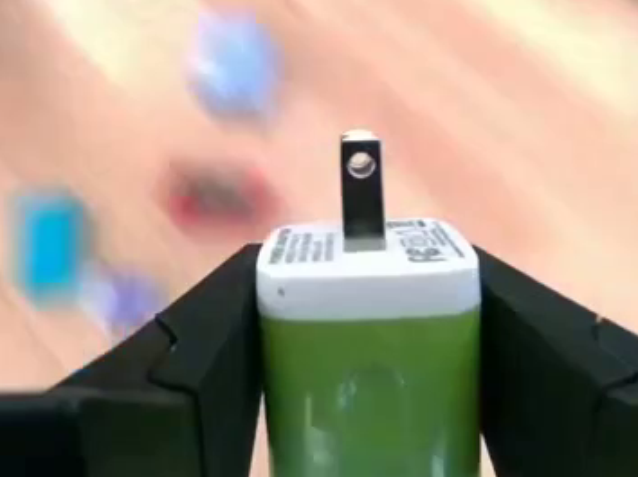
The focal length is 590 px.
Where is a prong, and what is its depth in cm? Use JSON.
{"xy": [359, 184], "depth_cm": 9.3}
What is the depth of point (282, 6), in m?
0.453
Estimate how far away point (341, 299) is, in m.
0.079
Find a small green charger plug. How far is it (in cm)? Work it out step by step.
Pixel: (368, 375)
Endpoints: (260, 316), (480, 316)
Size in the image = 480 − 260 = 220 px
Actual size ≈ 3.1 cm
Depth = focal length × actual size / size in the image = 590 × 3.1 / 220 = 8.3 cm
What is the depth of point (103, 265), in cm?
37.9
